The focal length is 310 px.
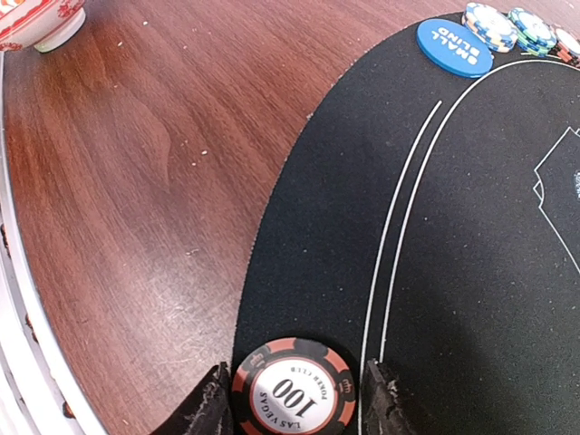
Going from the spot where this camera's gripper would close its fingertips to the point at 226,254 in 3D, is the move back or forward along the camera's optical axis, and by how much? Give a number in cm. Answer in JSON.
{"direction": "forward", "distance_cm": 2.1}

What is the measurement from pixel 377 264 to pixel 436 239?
26 millimetres

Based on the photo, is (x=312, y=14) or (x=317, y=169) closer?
(x=317, y=169)

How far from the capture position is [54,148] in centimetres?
13.1

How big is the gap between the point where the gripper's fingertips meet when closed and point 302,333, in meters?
0.016

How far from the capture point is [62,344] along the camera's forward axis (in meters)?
0.100

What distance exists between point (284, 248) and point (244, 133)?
0.054 m

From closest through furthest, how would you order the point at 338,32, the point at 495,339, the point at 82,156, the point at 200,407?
1. the point at 200,407
2. the point at 495,339
3. the point at 82,156
4. the point at 338,32

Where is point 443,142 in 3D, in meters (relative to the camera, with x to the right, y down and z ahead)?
(0.067, -0.033, 0.125)

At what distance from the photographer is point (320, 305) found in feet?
0.341

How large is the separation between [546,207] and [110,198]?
20.4cm

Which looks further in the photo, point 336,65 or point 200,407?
point 336,65

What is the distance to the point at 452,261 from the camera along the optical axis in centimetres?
10.8

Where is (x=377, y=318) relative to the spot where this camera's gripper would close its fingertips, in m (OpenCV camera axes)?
(0.028, -0.018, 0.010)

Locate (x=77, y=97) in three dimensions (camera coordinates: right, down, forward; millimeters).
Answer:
(-129, -70, 142)

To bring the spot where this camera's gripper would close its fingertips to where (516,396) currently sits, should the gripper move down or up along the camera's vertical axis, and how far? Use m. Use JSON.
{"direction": "down", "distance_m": 0.020}

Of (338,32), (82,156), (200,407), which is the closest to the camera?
(200,407)

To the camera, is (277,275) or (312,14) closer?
(277,275)

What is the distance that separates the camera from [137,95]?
0.456 ft

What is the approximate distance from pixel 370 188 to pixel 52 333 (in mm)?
153

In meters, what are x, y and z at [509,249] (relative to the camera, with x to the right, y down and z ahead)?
(0.092, 0.015, 0.109)

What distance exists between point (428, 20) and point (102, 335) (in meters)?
0.236

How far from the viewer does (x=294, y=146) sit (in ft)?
0.408

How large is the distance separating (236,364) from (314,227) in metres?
0.058

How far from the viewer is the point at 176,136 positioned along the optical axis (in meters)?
0.130

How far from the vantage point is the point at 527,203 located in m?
0.115

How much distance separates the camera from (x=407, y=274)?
107mm
